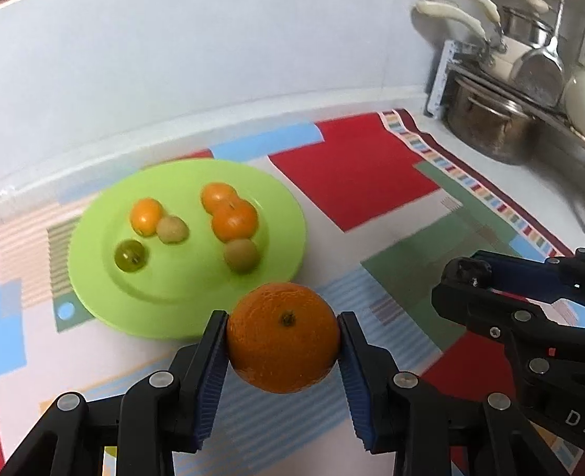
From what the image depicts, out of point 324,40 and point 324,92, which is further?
point 324,92

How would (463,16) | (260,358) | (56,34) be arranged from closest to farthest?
(260,358), (56,34), (463,16)

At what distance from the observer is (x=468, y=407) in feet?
0.23

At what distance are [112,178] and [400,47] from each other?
47.6 cm

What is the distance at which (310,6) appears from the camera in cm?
32.6

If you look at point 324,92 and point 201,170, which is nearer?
point 201,170

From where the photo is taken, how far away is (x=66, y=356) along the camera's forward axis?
0.19 metres

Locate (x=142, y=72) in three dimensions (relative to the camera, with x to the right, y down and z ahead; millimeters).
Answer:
(-156, -174, 279)

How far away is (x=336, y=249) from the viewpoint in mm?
294

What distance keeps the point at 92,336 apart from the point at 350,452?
8.05 inches

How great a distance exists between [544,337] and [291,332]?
0.294ft

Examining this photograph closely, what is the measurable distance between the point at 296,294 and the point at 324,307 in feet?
0.04

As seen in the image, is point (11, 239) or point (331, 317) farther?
point (11, 239)

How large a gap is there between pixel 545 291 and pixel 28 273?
1.299 ft

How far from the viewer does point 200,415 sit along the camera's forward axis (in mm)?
70

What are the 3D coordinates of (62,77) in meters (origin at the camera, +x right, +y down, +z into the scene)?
(-0.226, -0.159, 0.228)

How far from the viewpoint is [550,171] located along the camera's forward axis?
0.50 meters

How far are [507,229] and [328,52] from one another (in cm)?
33.3

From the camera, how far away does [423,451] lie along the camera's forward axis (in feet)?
0.18

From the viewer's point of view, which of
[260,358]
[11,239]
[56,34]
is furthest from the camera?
[11,239]

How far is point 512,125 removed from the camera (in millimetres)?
419

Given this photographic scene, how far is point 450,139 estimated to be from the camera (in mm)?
506

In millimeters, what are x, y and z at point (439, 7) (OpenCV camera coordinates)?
(233, -358, 369)
